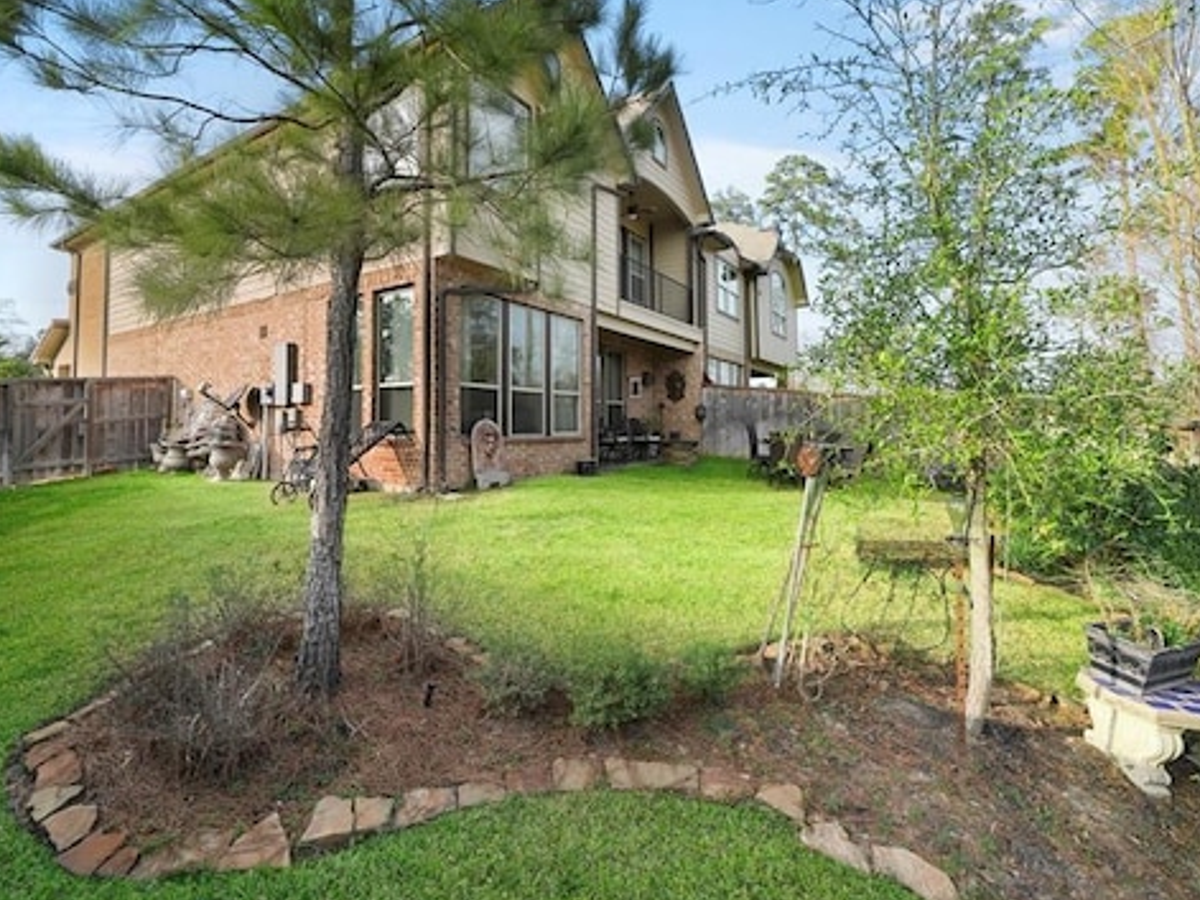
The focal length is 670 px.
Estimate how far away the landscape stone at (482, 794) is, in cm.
255.1
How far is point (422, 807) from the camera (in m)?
2.484
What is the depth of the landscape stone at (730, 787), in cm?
261.5
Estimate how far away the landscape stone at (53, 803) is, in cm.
243.8
